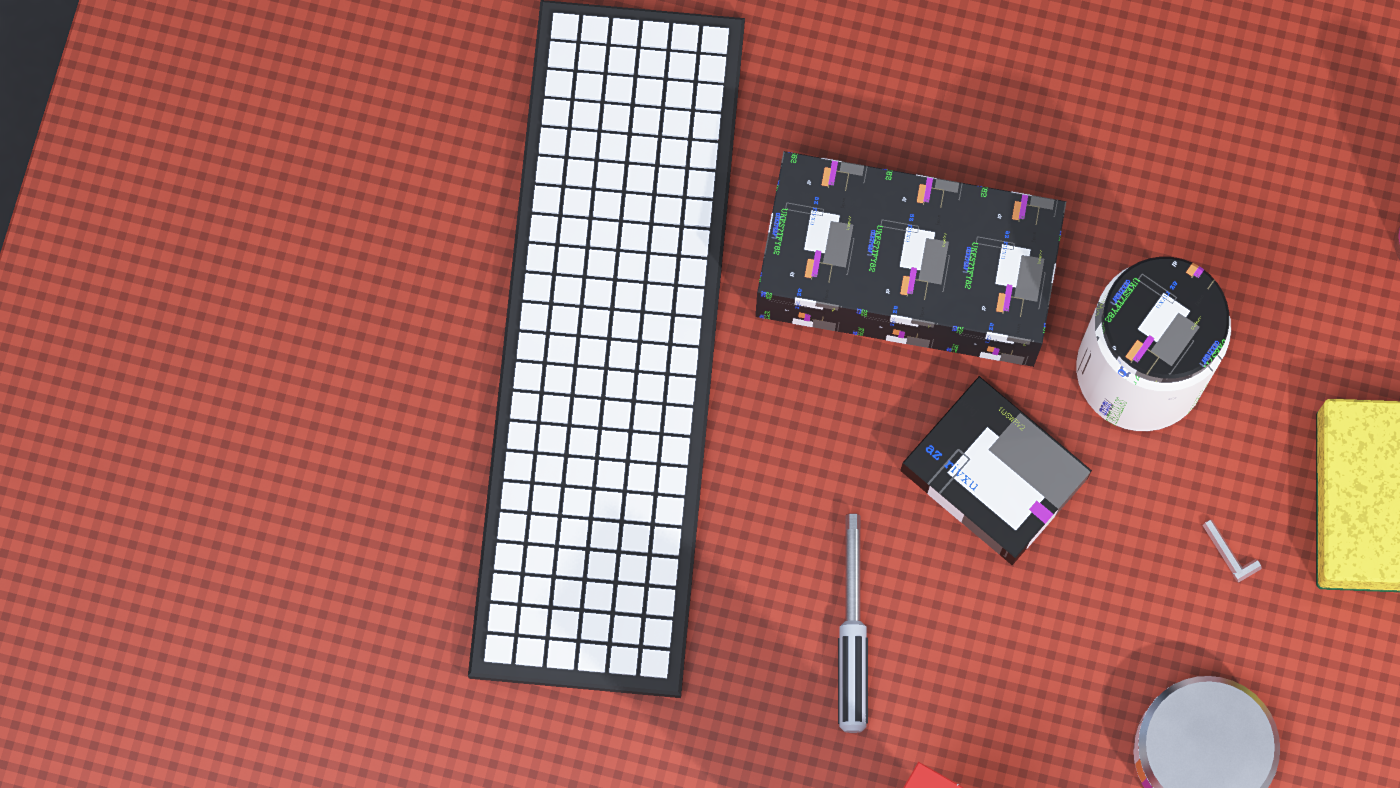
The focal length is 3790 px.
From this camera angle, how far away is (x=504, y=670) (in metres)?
2.299

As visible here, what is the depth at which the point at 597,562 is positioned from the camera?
231.1cm

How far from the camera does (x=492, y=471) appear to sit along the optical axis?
2.327 metres

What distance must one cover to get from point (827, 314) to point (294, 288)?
0.335 metres

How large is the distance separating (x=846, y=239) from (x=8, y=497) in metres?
0.540

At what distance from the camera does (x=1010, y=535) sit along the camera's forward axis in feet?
7.570

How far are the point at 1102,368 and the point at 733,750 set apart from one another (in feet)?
1.056

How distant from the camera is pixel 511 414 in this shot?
2.332m

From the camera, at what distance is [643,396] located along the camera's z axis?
2.335 m

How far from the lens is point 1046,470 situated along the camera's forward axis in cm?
231.7

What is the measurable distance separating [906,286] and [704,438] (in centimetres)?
15.6

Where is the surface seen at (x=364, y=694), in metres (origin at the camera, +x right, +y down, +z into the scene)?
(-0.204, 0.183, 2.309)

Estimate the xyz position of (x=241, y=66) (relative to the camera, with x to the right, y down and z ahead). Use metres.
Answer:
(-0.290, -0.207, 2.401)

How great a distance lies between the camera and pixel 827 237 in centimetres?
231.3
